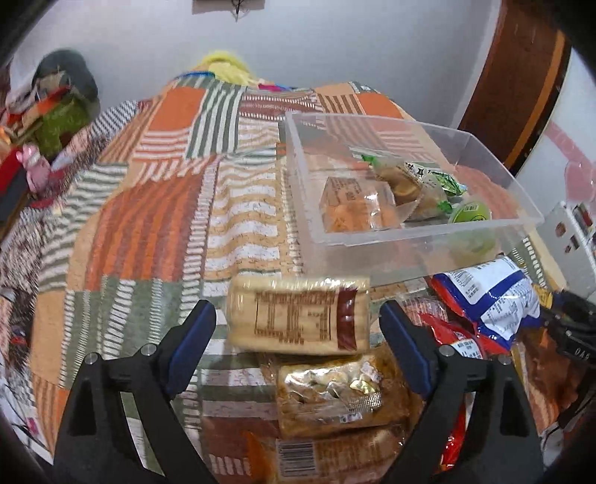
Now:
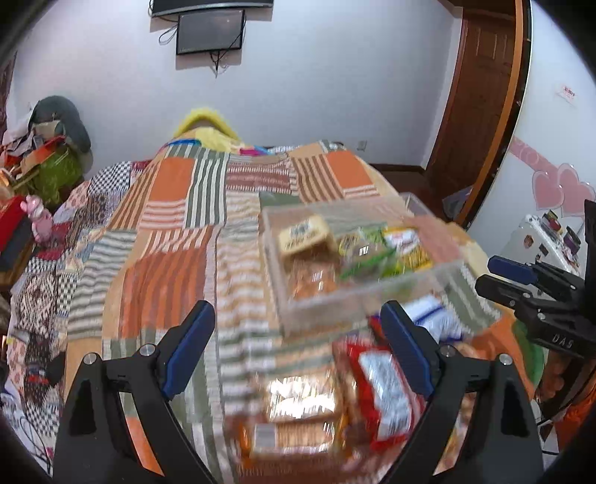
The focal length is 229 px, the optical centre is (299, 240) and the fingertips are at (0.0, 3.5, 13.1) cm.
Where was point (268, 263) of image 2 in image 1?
[287, 189]
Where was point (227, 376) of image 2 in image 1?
[219, 353]
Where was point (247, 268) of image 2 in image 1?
[257, 195]
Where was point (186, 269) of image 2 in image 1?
[174, 197]
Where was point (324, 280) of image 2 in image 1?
[380, 206]
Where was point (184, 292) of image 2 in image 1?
[166, 225]
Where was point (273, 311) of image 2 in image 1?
[290, 257]
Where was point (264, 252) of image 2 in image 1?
[282, 177]
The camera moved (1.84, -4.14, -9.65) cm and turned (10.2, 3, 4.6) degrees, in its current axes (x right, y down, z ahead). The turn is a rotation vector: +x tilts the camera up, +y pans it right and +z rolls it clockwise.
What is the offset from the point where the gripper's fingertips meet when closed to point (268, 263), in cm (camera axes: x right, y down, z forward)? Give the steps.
Match in image 1: (287, 189)
Lens distortion: small
Without the rotation = (287, 189) rotated by (-10.2, -3, -4.6) degrees = (273, 232)
Parallax in y = 232 - 263 = -31 px
Pixels from centre = 232 - 240 = -8 px
Depth = (focal length × move down - pixels from centre × move ahead) / parallax = (229 × (-4.14) - (-8) × (-9.65)) / (-31) = (-948.06 - 77.2) / (-31) = -1025.26 / (-31) = 33.1 cm
Right of the camera = (x - centre x) × depth / focal length = (268 - 299) × 33.1 / 229 = -4.5 cm
Down from the camera = (y - centre y) × depth / focal length = (263 - 240) × 33.1 / 229 = 3.3 cm
Offset = (right, down, depth) - fingertips = (-4.5, 3.3, 33.1) - (0.0, 3.5, 13.1) = (-4.5, -0.2, 20.0) cm
Is that point where the fingertips would close? no
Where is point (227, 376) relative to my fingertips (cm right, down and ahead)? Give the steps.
Match in image 1: (219, 353)
Lens distortion: too large to triangulate
Depth by eye ≈ 22.0 cm
Right of the camera ≈ -8.2 cm
Down from the camera ≈ 15.7 cm
Offset = (right, down, depth) - fingertips = (-8.2, 15.7, 22.0) - (0.0, 3.5, 13.1) = (-8.2, 12.2, 8.9) cm
Is that point where the fingertips would close? no
